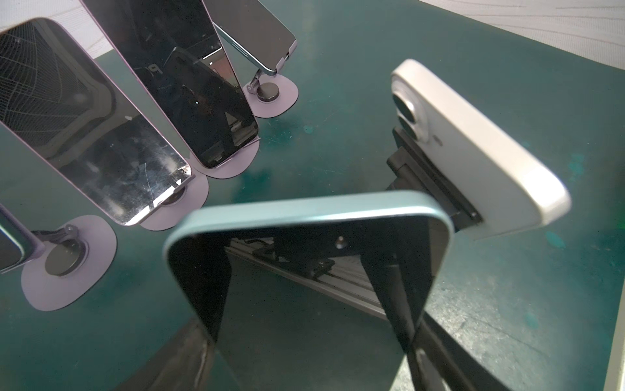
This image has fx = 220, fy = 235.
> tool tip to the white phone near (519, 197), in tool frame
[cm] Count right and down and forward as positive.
[+6.3, -5.7, -0.6]
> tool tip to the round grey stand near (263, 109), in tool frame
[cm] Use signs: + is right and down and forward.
[-5.8, -4.2, +26.2]
